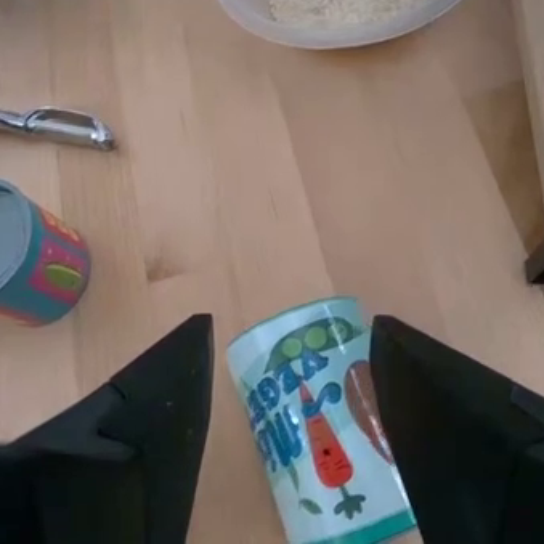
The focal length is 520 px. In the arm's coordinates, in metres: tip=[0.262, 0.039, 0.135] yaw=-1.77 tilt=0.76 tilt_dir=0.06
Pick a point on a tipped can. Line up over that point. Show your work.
Tipped can: pixel (320, 419)
Going straight down, the gripper lands at: (336, 390)
Gap right in the picture ≈ -0.006 m
Gap up in the picture ≈ -0.009 m
Picture right, in the arm's axes = (cos(yaw), sin(yaw)) = (cos(-1.77), sin(-1.77)) = (-0.198, -0.980)
Picture up, in the arm's axes = (-sin(yaw), cos(yaw)) = (0.980, -0.198)
Move = gap right × picture right + gap up × picture up = -0.006 × (-0.198, -0.980) + (-0.009) × (0.980, -0.198) = (-0.008, 0.008) m
Target = tip + move = (0.262, 0.039) + (-0.008, 0.008) = (0.254, 0.047) m
Distance to move = √((-0.008)² + 0.008²) = 0.011 m
Lined up to begin with (within 0.02 m)? 0.011 < 0.02, so yes
